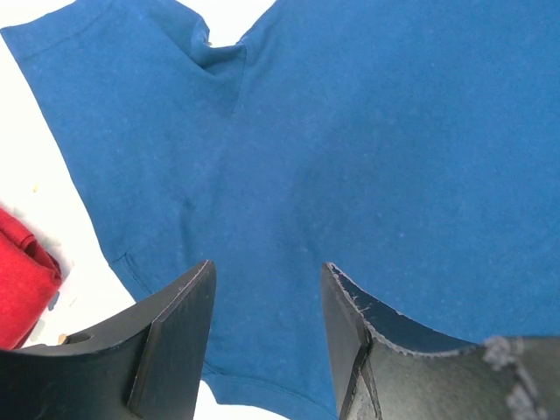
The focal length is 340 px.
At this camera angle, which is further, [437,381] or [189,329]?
[189,329]

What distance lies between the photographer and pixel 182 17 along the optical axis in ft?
0.900

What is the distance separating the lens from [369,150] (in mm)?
275

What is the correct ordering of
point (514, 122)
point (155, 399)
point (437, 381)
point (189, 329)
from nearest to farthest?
point (437, 381)
point (155, 399)
point (189, 329)
point (514, 122)

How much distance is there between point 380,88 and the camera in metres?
0.273

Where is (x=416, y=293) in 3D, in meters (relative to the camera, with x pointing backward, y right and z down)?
(-0.278, 0.107, 0.066)

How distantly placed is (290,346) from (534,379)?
27.0 centimetres

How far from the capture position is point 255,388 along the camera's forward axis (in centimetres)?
28.5

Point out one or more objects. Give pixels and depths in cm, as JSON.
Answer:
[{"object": "red t-shirt", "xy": [22, 289], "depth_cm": 22.9}]

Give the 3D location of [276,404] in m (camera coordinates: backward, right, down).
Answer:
(-0.285, -0.008, 0.161)

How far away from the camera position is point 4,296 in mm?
229

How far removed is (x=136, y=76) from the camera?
0.910 ft

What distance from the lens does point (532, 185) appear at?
0.892ft

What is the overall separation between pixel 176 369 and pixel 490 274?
269mm

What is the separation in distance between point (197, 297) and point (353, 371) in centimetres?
5.7

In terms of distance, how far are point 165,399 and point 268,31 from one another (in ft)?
0.887

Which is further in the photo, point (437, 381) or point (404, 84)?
point (404, 84)

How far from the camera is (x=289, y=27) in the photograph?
273 mm
